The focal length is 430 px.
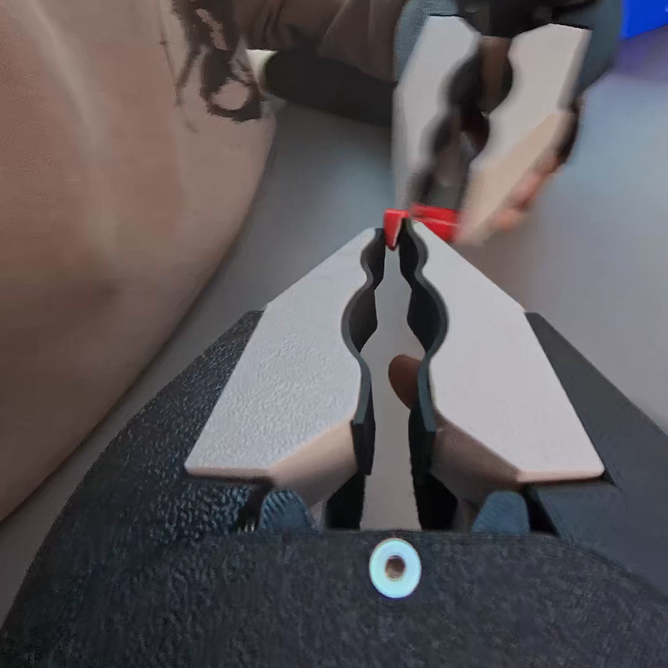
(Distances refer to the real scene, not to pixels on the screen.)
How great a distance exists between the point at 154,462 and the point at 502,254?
0.708ft

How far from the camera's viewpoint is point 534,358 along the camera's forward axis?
80 mm

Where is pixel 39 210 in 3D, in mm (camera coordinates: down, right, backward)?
(-50, -110, -176)

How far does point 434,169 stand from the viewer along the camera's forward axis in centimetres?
15.3

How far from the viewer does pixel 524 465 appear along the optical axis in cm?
6.4

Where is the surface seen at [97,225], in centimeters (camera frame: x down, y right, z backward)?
(-4.9, -10.0, -19.7)

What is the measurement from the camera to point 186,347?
234 mm

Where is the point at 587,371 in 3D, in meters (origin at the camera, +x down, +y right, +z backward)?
(0.007, 0.048, -0.076)

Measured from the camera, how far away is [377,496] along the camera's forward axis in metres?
0.183

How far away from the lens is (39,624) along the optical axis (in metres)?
0.060

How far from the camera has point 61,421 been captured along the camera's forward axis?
0.663 feet

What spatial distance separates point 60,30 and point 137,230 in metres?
0.084

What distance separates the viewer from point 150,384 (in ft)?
0.740

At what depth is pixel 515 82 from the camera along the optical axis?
5.73 inches

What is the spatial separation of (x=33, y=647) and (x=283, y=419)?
3.6 cm
